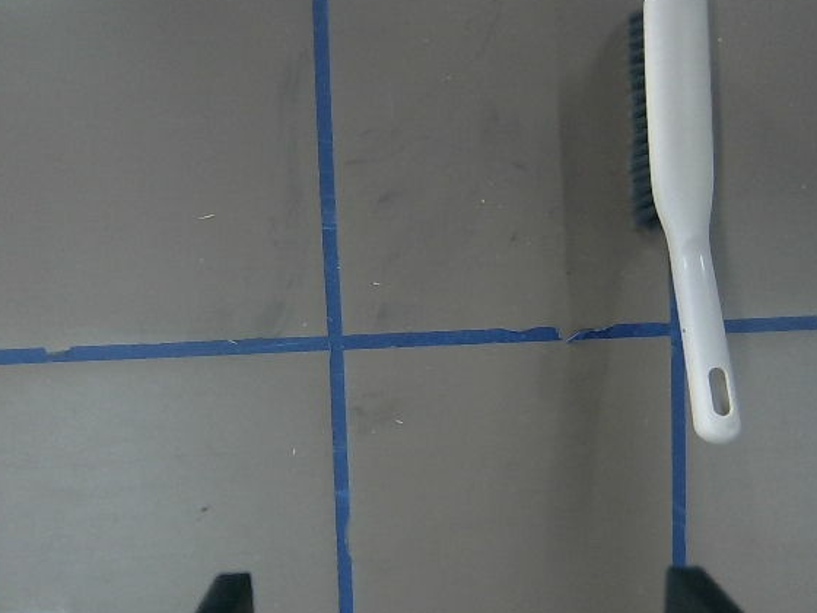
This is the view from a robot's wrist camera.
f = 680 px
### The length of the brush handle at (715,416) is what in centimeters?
12.3

